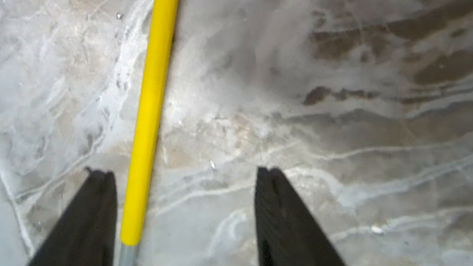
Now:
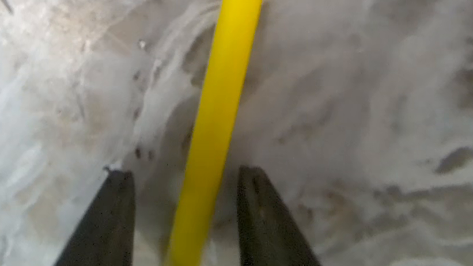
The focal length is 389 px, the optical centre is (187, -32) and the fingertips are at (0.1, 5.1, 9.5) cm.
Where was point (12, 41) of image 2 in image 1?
[50, 14]
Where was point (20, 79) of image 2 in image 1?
[53, 36]
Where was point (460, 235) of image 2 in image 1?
[327, 151]
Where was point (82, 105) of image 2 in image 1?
[86, 53]
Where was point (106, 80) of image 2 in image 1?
[99, 38]
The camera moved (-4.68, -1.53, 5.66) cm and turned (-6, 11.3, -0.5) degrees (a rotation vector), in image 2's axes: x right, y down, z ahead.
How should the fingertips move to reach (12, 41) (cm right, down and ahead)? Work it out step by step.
Same point in image 1: (50, 14)
Lens distortion: small
With the camera's turn undone = (50, 14) rotated by (6, -11.3, 0.5) degrees = (-43, -26)
Shift in y = -26 - 41 = -67 px
Pixels from centre = -26 - (-32) = 6 px
Depth = (focal length * move down - pixels from centre * move ahead) / shift = (389 * (-1.53) - 6 * 5.66) / (-67) = (-595.17 - 33.96) / (-67) = -629.13 / (-67) = 9.4 cm
Right of the camera: about -4.2 cm
Down from the camera: about 1.6 cm
Offset = (right, down, depth) - fingertips = (-4.2, 1.6, 9.4) - (0.1, 5.1, 9.5) = (-4.3, -3.5, -0.1) cm
Between the fingers? no
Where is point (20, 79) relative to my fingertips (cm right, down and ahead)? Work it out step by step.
Same point in image 1: (53, 36)
Lens distortion: small
With the camera's turn undone = (53, 36) rotated by (6, -11.3, 0.5) degrees = (-38, -3)
Shift in y = -3 - 79 = -82 px
Pixels from centre = -3 - (-32) = 29 px
Depth = (focal length * move down - pixels from centre * move ahead) / shift = (389 * (-1.53) - 29 * 5.66) / (-82) = (-595.17 - 164.14) / (-82) = -759.31 / (-82) = 9.3 cm
Right of the camera = (x - centre x) * depth / focal length = (20 - 187) * 9.3 / 389 = -4.0 cm
Down from the camera = (y - centre y) * depth / focal length = (79 - (-32)) * 9.3 / 389 = 2.7 cm
Offset = (right, down, depth) - fingertips = (-4.0, 2.7, 9.3) - (0.1, 5.1, 9.5) = (-4.1, -2.4, -0.2) cm
Between the fingers? no
